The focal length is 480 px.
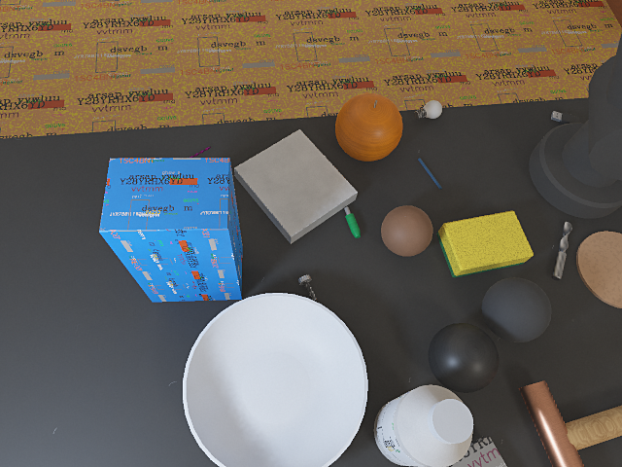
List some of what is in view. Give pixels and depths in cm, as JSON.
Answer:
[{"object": "sponge", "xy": [484, 243], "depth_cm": 53.6}, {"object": "box", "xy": [294, 185], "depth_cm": 55.9}, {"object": "plug", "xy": [352, 223], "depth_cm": 55.5}]

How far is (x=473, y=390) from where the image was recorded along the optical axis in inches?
17.86

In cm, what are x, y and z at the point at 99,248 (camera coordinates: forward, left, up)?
(53.0, 23.4, -1.7)

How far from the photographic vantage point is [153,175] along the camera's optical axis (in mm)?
374

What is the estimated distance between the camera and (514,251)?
53.4 cm

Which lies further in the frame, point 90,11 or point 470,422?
point 90,11

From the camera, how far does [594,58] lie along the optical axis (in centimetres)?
179.2

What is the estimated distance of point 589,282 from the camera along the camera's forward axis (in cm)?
55.0

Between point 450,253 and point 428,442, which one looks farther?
point 450,253

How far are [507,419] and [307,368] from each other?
0.208m

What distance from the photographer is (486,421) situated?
0.481 metres

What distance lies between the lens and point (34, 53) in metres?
1.612

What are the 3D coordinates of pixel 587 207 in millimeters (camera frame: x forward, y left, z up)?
(566, -327, 30)

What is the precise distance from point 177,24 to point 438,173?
144.6 cm

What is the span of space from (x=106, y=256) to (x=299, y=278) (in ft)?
0.703

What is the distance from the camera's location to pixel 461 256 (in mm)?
527

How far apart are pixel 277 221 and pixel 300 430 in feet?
0.720

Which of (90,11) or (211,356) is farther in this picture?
(90,11)
